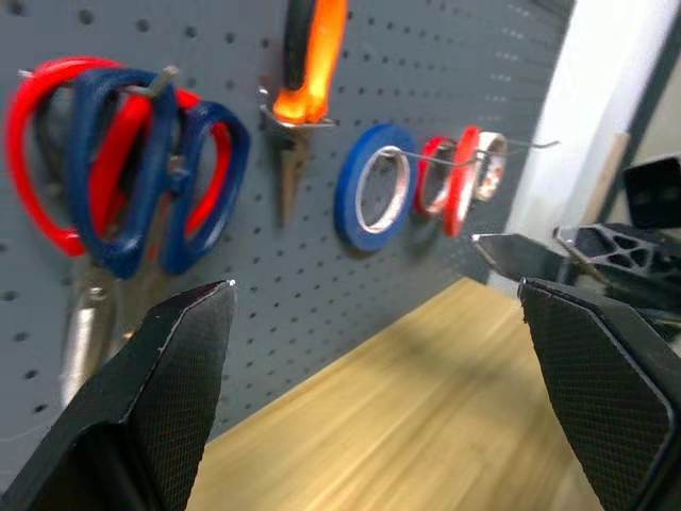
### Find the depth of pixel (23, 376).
211 millimeters

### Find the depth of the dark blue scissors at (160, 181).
153 millimeters

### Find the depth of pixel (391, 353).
473 millimeters

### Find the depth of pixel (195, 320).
80 millimeters

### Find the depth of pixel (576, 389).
79 millimeters

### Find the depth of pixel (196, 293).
87 millimeters

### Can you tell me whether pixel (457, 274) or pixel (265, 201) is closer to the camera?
Pixel (265, 201)

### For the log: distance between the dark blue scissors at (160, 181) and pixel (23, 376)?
142 millimeters

